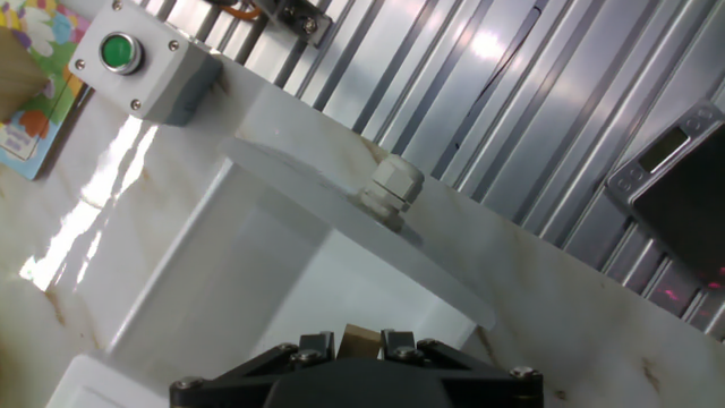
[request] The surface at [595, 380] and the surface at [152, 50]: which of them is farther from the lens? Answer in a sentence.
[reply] The surface at [595, 380] is the more distant one.
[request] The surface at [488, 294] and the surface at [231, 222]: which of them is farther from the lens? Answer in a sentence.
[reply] The surface at [488, 294] is the more distant one.
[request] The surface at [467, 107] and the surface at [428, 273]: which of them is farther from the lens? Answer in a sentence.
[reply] The surface at [467, 107] is the more distant one.
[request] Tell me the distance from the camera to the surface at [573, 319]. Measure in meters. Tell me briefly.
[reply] Depth: 0.440 metres.
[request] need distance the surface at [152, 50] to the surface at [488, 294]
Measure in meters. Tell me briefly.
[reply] Around 0.332 metres, point to point.
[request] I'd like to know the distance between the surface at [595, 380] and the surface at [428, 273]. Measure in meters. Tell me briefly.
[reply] Close to 0.272 metres.
